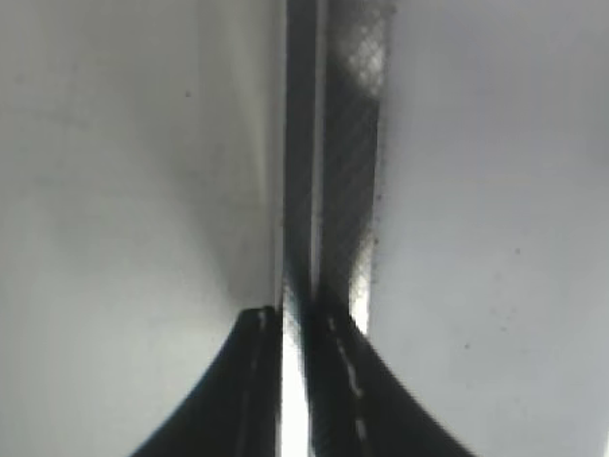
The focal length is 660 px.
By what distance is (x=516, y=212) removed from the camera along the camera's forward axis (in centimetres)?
12.2

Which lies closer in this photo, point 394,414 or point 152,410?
point 394,414

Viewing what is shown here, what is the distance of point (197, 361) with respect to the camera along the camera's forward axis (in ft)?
0.43

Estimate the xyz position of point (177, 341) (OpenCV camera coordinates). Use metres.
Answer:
(-0.025, 0.022, 0.129)

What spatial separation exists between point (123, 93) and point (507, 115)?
65 millimetres

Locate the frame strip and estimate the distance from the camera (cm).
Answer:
(345, 82), 10.8 cm

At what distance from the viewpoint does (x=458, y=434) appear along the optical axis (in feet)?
0.47

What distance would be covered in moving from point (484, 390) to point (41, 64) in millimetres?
104

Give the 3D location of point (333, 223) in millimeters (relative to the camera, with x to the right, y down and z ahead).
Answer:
(5, -1, 118)

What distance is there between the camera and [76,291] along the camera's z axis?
123 millimetres

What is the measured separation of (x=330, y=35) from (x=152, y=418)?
0.274 feet

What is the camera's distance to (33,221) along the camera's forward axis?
11.6cm

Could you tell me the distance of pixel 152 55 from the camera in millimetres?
104

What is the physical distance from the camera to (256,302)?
126 mm

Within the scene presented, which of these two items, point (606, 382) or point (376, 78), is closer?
point (376, 78)

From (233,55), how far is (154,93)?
15mm

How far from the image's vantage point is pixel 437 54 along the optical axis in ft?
0.35

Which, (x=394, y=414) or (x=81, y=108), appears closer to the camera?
(x=394, y=414)
